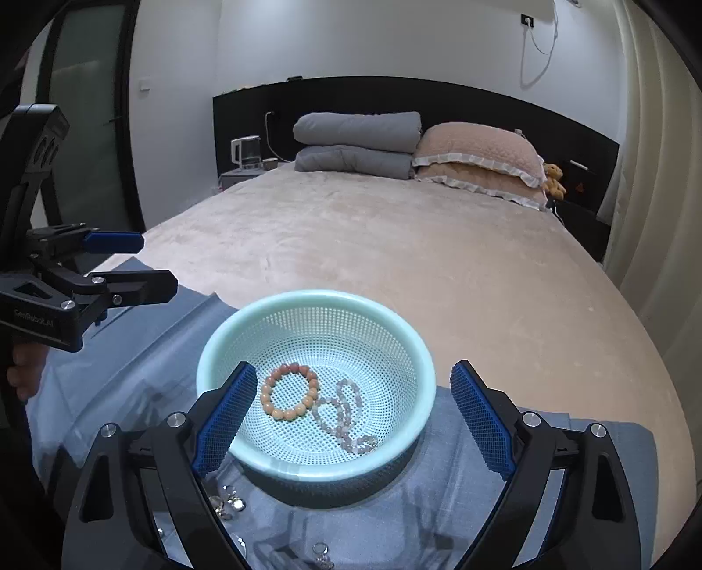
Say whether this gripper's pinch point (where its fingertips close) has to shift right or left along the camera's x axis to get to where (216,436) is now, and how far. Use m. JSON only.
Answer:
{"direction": "left", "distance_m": 0.046}

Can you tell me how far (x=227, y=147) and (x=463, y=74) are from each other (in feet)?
5.954

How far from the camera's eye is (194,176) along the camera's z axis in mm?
1751

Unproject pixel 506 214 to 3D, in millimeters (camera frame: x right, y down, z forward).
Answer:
(590, -294, 872)

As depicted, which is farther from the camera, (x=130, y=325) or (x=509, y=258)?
(x=509, y=258)

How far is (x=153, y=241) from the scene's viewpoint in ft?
1.942

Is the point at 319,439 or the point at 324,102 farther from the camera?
the point at 324,102

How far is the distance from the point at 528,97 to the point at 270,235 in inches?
65.60

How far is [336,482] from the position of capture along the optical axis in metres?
0.144

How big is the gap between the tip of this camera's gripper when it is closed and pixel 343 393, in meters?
0.169

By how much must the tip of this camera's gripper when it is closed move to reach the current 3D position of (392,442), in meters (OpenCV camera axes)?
(0.028, 0.070, 0.039)

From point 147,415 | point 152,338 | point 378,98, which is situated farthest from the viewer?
point 378,98

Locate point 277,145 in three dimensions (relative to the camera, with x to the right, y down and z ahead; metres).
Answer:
(-0.519, -1.043, 1.673)

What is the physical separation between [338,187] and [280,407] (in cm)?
88.5

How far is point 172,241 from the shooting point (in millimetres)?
590

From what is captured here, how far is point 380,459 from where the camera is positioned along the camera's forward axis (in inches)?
6.15

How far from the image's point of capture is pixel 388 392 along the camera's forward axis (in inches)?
10.92

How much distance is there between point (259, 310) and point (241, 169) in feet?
5.412

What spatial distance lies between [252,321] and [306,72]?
1876 millimetres

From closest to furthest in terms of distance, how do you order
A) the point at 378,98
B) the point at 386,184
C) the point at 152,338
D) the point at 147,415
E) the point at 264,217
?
the point at 147,415 < the point at 152,338 < the point at 264,217 < the point at 386,184 < the point at 378,98

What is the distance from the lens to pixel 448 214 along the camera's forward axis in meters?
0.784

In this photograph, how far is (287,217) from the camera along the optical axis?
27.47 inches

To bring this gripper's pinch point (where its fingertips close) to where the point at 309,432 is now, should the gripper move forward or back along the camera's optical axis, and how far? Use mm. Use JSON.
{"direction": "forward", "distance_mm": 110}

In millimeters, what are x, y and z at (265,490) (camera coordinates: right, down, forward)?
(-77, 180, 187)

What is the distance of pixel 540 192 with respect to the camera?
979 millimetres

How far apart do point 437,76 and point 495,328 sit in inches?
62.25

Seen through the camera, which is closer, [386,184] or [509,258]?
[509,258]
